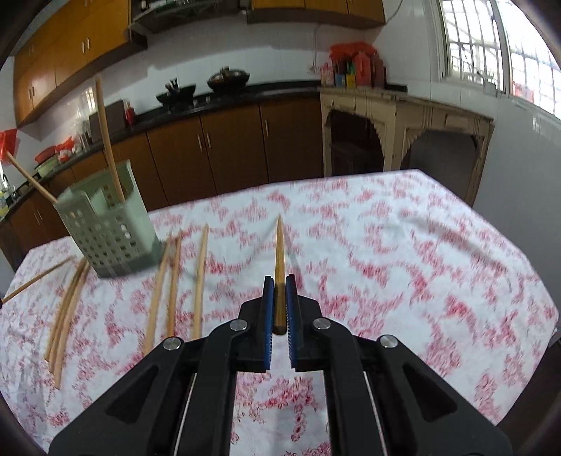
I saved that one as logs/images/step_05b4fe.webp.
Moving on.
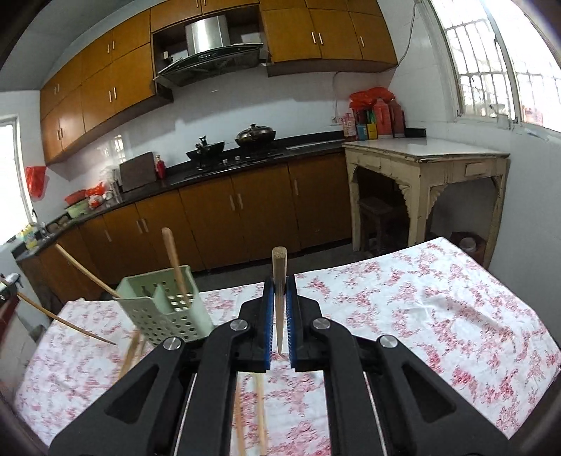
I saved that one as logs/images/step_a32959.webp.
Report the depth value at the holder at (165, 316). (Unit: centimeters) 26.3
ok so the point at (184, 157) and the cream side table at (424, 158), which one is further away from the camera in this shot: point at (184, 157)
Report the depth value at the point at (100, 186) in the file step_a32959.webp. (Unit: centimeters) 165.0
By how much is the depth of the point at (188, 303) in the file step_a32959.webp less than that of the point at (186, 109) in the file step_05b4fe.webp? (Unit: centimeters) 90.4
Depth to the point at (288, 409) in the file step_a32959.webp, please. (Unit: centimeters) 20.6
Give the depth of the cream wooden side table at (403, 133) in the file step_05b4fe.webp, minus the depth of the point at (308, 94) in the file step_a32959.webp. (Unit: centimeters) -103.9
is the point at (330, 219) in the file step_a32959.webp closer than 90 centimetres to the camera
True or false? false
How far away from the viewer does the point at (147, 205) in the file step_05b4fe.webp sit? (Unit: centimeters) 139.3
